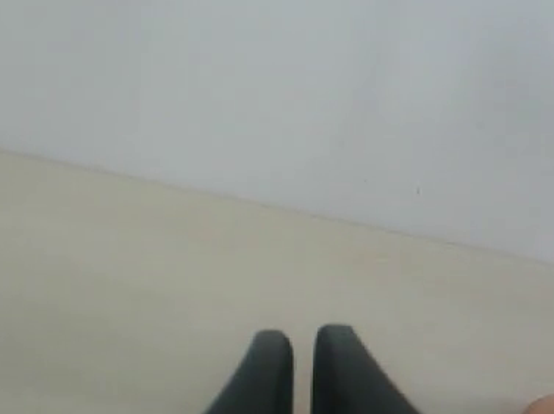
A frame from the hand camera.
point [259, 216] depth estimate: 25.7 inches
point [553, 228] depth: 26.3 inches
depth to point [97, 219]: 23.3 inches
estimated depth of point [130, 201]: 24.8 inches
